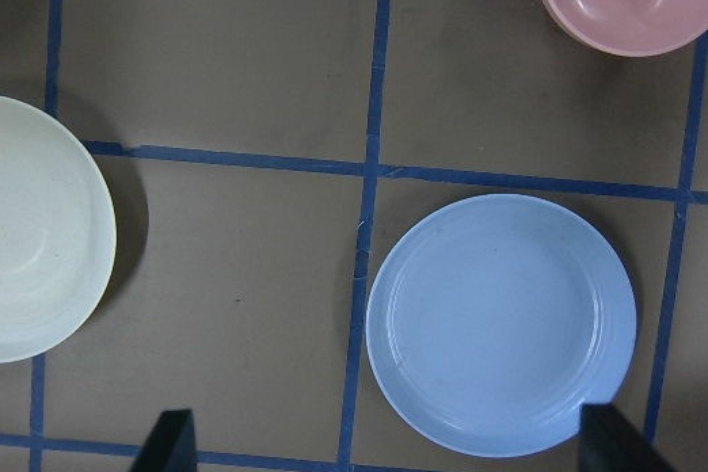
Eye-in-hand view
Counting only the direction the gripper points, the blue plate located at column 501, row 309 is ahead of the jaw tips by 0.324 metres.
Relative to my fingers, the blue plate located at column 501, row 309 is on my right.
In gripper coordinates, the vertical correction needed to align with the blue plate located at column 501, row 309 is 0.062 metres down.
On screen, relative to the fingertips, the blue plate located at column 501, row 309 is higher.
